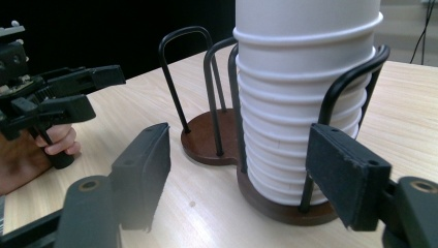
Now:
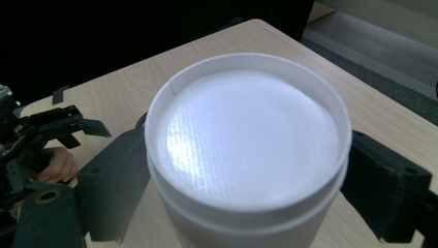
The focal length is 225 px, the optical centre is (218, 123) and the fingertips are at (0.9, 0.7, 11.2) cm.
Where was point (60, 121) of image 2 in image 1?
[70, 74]
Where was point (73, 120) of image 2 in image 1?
[85, 71]
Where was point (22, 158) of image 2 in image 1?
[31, 99]
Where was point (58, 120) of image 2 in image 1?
[68, 74]
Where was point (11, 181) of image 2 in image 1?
[21, 105]
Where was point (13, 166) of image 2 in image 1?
[22, 100]
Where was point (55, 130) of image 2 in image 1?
[64, 84]
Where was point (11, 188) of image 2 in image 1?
[21, 111]
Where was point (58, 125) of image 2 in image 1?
[68, 76]
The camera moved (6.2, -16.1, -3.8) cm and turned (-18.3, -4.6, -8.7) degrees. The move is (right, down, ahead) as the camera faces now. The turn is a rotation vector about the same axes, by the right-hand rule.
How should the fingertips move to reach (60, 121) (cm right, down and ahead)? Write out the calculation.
In image 1: (70, 74)
Lens distortion: small
Without the rotation = (70, 74) rotated by (18.3, 4.6, 8.7) degrees = (91, -29)
Shift in y = -29 − 121 = -150 px
Pixels from centre = -29 − 123 = -152 px
Depth = (focal length × move down − pixels from centre × move ahead) ÷ shift = (225 × (-16.1) − (-152) × (-3.8)) ÷ (-150) = (-3622.5 − 577.6) ÷ (-150) = -4200.1 ÷ (-150) = 28.0 cm
Right of the camera ≈ -19.9 cm
Down from the camera ≈ -0.3 cm
From the fingertips = (right, down, depth) − fingertips = (-19.9, -0.3, 28.0) − (0.9, 0.7, 11.2) = (-20.8, -1.0, 16.8) cm
Between the fingers? no
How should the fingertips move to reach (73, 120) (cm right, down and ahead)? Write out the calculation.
In image 1: (85, 71)
Lens distortion: small
Without the rotation = (85, 71) rotated by (18.3, 4.6, 8.7) degrees = (106, -31)
Shift in y = -31 − 120 = -151 px
Pixels from centre = -31 − 123 = -154 px
Depth = (focal length × move down − pixels from centre × move ahead) ÷ shift = (225 × (-16.1) − (-154) × (-3.8)) ÷ (-151) = (-3622.5 − 585.2) ÷ (-151) = -4207.7 ÷ (-151) = 27.9 cm
Right of the camera = (x − centre x) × depth ÷ focal length = (73 − 218) × 27.9 ÷ 225 = -18.0 cm
Down from the camera = (y − centre y) × depth ÷ focal length = (120 − 123) × 27.9 ÷ 225 = -0.4 cm
From the fingertips = (right, down, depth) − fingertips = (-18.0, -0.4, 27.9) − (0.9, 0.7, 11.2) = (-18.9, -1.1, 16.7) cm
Between the fingers? no
